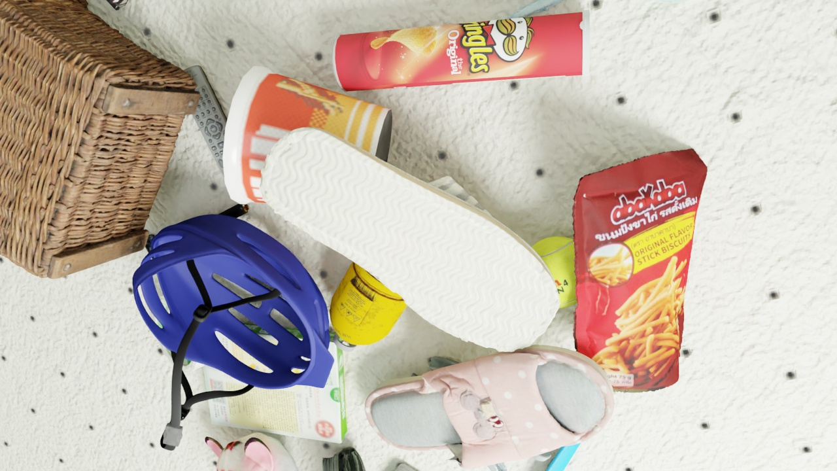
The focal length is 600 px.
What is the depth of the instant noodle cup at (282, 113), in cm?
54.3
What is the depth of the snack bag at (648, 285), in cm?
52.2
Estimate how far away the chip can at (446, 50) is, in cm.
51.4
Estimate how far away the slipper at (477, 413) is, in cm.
57.3
